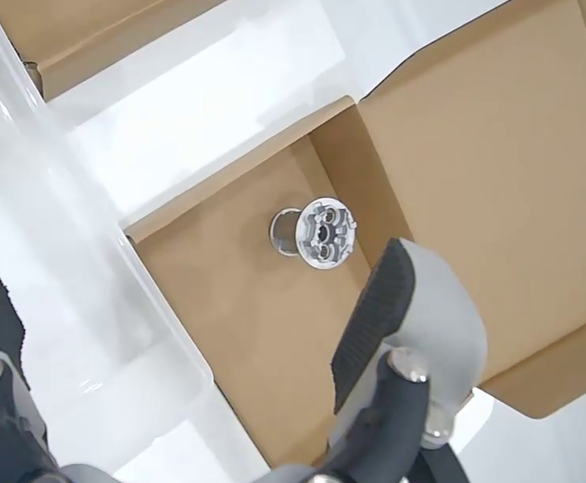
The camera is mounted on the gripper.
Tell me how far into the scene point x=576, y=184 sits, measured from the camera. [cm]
38.0 centimeters.
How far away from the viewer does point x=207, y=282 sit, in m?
0.323 meters.
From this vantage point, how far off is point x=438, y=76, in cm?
31.2 centimeters.
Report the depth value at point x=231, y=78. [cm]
32.1 centimeters.
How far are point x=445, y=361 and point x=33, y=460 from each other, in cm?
8.4 centimeters.
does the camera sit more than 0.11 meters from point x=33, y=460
No.
